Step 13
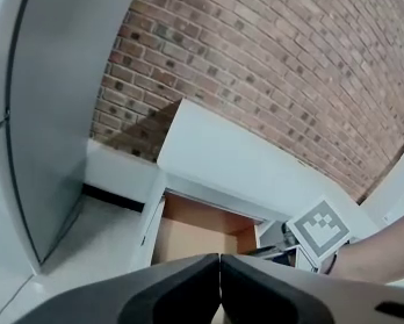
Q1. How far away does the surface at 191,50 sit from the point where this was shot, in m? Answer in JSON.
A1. {"estimate_m": 0.706}

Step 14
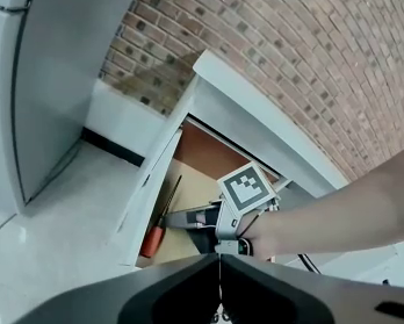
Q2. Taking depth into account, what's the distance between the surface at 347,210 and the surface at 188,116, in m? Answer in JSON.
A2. {"estimate_m": 0.319}

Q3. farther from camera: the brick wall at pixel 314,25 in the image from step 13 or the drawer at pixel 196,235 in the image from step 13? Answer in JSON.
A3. {"estimate": "brick wall"}

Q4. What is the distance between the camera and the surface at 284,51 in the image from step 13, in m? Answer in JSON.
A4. {"estimate_m": 0.710}

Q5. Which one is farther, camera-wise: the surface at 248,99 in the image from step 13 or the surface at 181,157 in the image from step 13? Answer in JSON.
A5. {"estimate": "surface at 248,99 in the image from step 13"}

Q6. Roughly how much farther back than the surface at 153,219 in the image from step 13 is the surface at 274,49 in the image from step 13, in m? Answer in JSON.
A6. {"estimate_m": 0.321}

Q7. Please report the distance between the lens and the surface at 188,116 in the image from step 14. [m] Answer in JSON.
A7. {"estimate_m": 0.358}

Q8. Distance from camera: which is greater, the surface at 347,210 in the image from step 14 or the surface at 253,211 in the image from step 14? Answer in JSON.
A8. {"estimate": "surface at 253,211 in the image from step 14"}

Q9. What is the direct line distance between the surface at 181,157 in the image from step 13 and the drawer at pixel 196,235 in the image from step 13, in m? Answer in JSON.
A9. {"estimate_m": 0.288}

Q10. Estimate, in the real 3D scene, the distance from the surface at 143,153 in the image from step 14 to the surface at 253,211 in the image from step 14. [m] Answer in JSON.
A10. {"estimate_m": 0.872}

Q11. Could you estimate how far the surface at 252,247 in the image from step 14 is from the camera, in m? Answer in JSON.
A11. {"estimate_m": 0.239}

